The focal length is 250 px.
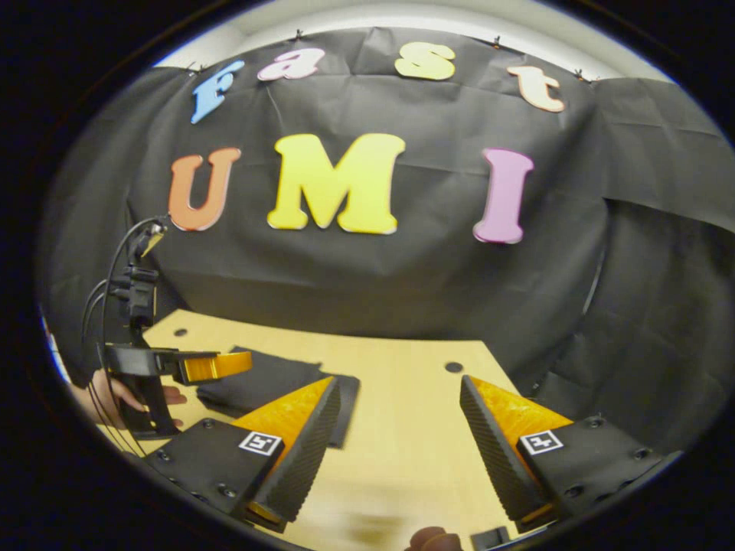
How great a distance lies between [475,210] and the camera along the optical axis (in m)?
0.571

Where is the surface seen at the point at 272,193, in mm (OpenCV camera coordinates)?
(-263, -249, 599)

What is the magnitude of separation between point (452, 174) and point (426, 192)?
93 millimetres

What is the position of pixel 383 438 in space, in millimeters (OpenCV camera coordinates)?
(17, 336, 356)

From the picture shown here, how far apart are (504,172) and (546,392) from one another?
0.971 meters

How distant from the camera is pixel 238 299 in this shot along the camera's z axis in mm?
710

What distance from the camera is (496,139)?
51.1cm

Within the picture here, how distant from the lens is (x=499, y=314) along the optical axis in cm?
68.3

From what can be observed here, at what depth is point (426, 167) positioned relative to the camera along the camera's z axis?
0.553m

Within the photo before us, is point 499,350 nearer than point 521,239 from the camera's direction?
No

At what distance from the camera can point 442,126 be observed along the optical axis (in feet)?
1.699

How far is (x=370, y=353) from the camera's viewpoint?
25.29 inches

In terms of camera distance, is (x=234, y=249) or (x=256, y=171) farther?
(x=234, y=249)

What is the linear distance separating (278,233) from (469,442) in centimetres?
71.2

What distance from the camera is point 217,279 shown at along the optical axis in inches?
26.98

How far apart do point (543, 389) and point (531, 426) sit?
1.046 m

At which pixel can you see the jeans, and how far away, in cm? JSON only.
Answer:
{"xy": [269, 386], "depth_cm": 44.1}
